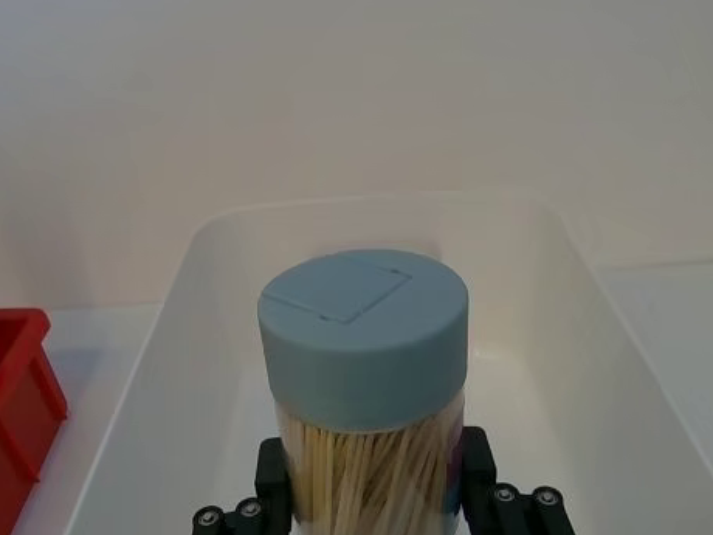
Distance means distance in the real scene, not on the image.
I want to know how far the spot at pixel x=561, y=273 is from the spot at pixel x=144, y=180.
That's roughly 27.4cm.
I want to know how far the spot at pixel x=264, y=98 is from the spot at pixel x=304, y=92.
That's roughly 2.5cm.
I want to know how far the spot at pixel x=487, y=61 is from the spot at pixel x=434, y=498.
That's roughly 28.6cm.
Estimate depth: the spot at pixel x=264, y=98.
37.4cm.
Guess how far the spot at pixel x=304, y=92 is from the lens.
Estimated at 37.1cm.
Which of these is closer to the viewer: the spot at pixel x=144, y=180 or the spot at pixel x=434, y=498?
It looks like the spot at pixel x=434, y=498 is nearer.
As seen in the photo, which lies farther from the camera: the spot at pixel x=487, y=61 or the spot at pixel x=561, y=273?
The spot at pixel x=487, y=61 is further away.
